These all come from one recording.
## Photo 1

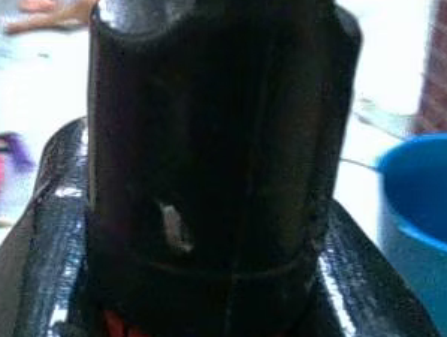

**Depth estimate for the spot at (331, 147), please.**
0.057 m.

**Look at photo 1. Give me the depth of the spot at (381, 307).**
0.063 m.

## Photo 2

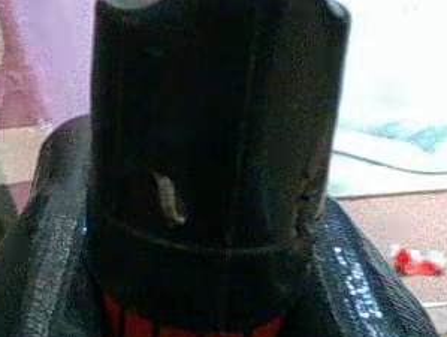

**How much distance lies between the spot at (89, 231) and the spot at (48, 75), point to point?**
0.279 m.

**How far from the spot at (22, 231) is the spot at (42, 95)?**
0.277 m.

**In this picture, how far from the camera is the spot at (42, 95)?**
0.325 m.

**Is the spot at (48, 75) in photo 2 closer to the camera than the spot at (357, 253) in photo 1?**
No.

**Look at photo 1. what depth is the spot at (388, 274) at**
0.069 m.

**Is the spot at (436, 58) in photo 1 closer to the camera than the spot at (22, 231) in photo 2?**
No.

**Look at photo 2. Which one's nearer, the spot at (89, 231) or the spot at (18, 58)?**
The spot at (89, 231).

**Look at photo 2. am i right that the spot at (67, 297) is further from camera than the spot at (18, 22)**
No.

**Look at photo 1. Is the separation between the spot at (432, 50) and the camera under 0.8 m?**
No.

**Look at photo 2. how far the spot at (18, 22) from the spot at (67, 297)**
0.271 m.

